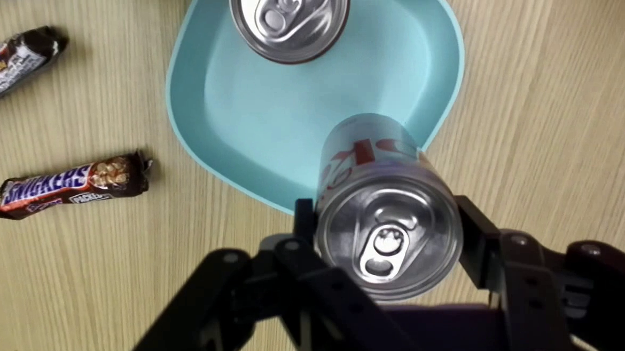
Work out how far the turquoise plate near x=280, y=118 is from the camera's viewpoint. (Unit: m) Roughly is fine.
0.31 m
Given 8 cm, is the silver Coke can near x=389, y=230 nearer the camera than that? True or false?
false
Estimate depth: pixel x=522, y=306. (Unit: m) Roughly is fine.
0.08 m
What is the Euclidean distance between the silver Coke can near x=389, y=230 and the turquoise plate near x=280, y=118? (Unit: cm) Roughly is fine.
18 cm
